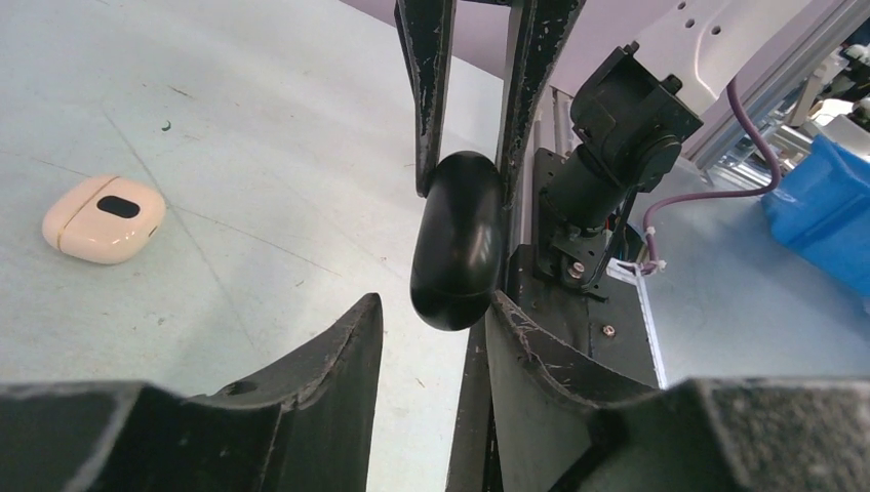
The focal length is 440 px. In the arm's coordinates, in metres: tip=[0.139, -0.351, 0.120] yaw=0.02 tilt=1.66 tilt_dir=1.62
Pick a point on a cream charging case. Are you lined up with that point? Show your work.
Cream charging case: pixel (104, 219)
Spot straight below the gripper: (351, 430)
Error right in the image ≈ -0.146 m
Error up in the image ≈ 0.077 m
Image right, in the arm's axes = (cos(yaw), sin(yaw)) = (cos(0.02), sin(0.02)) = (1.000, 0.020)
Image up, in the arm's axes = (-sin(yaw), cos(yaw)) = (-0.020, 1.000)
Move = error right · image right + error up · image up = -0.146 · (1.000, 0.020) + 0.077 · (-0.020, 1.000) = (-0.148, 0.074) m
Goal = tip + move = (0.139, -0.351) + (-0.148, 0.074) = (-0.009, -0.277) m
Distance to move = √((-0.148)² + 0.074²) = 0.165 m
Lined up (within 0.02 m)? 0.165 ≥ 0.02, so no
